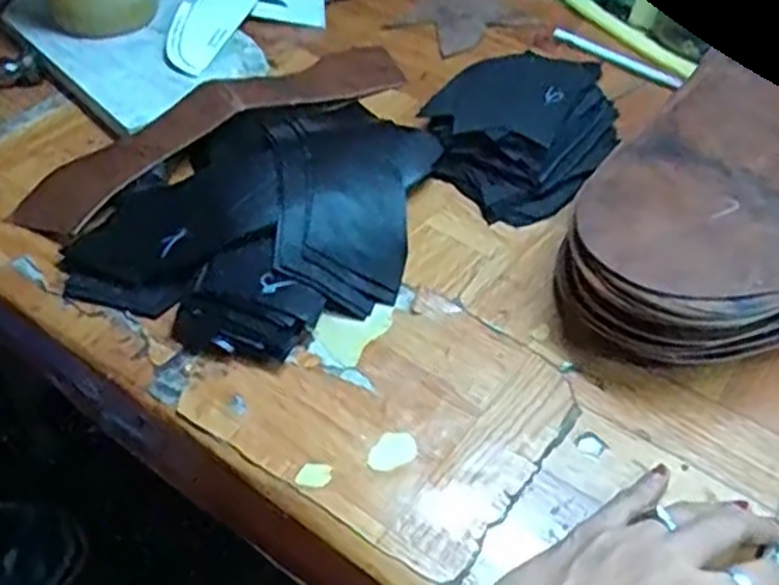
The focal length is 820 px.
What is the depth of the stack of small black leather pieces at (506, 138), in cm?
62.3
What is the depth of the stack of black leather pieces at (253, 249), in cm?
55.2
